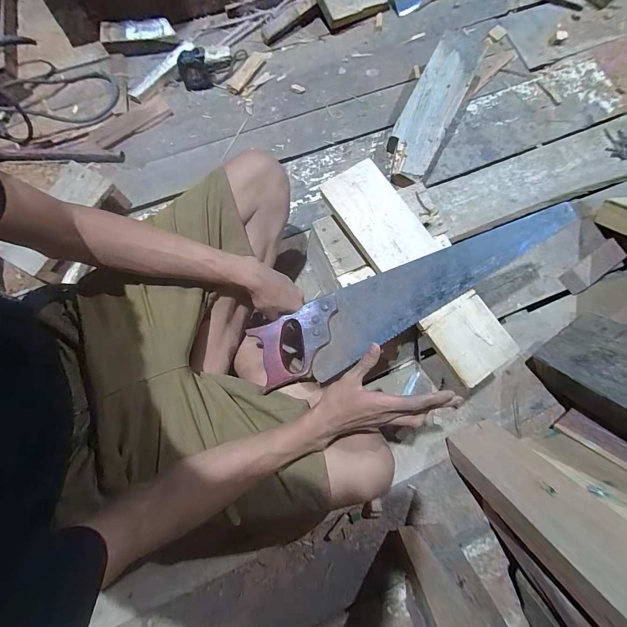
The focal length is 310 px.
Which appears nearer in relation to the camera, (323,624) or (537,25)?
(323,624)

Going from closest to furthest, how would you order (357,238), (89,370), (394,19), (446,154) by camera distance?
(89,370)
(357,238)
(446,154)
(394,19)

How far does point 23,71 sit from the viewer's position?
0.742 meters

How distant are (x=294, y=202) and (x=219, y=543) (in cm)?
65.9

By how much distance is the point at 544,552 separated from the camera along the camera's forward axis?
380mm

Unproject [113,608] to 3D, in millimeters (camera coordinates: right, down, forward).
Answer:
(-317, 467, 487)

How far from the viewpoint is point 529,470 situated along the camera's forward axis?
1.496 ft

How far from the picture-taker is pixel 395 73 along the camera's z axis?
0.772m

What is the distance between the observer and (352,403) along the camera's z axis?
38.6 cm

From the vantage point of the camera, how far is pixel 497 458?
1.598 ft

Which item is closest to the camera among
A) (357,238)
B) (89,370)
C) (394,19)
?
(89,370)

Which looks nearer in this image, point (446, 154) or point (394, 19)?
point (446, 154)

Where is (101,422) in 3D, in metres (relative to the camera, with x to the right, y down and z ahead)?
(-0.254, 0.130, 0.368)

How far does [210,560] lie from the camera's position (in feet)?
1.667

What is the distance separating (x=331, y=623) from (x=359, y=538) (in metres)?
0.128

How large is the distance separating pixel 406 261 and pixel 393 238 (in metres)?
0.044

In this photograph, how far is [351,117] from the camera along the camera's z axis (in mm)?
733

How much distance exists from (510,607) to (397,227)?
0.653 meters

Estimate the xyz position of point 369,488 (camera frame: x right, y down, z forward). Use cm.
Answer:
(7.4, 23.2, 41.0)

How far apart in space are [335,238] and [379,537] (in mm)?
518

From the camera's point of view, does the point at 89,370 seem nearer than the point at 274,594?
Yes

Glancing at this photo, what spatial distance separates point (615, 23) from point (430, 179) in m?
0.732

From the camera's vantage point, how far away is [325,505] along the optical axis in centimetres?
40.1
